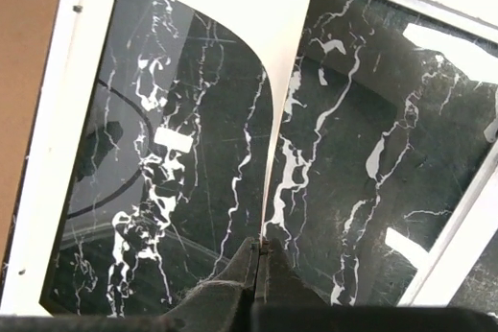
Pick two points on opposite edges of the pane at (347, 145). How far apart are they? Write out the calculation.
Physical span ≈ 12.6 cm
Endpoints: (283, 120), (463, 192)
Span in the image = √((463 - 283)² + (192 - 120)²) = 194 px
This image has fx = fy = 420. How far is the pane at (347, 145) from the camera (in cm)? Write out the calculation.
Distance = focal length × physical span / span in the image = 420 × 12.6 / 194 = 27.3 cm
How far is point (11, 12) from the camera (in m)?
0.362
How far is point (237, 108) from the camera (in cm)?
30.1
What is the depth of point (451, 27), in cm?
23.9
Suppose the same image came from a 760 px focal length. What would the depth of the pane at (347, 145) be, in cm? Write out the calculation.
Distance = focal length × physical span / span in the image = 760 × 12.6 / 194 = 49.4 cm
